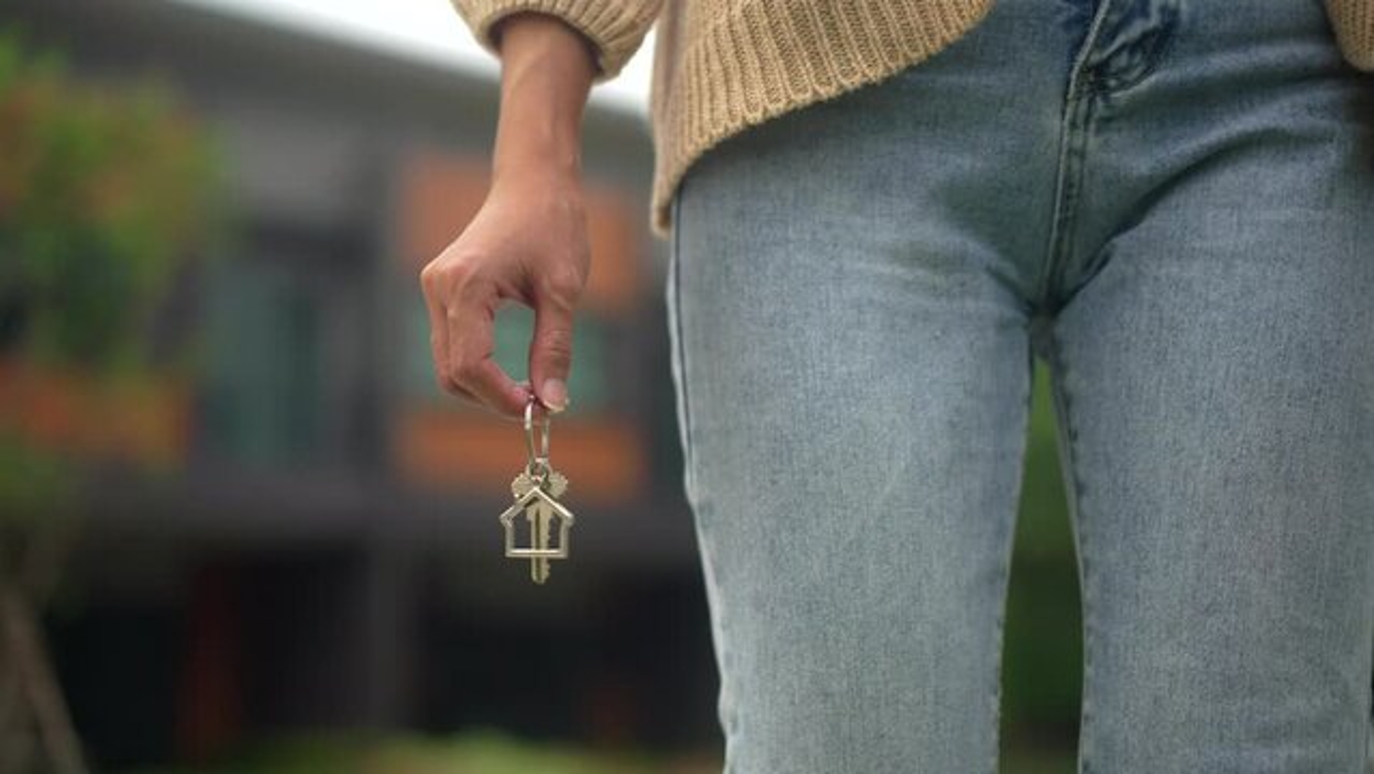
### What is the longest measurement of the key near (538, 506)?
In the real world, the longest dimension of the key near (538, 506) is about 55 millimetres.

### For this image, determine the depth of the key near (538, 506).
From the lens, the key near (538, 506) is about 862 millimetres away.

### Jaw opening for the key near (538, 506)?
For the key near (538, 506), the width is 19 millimetres.

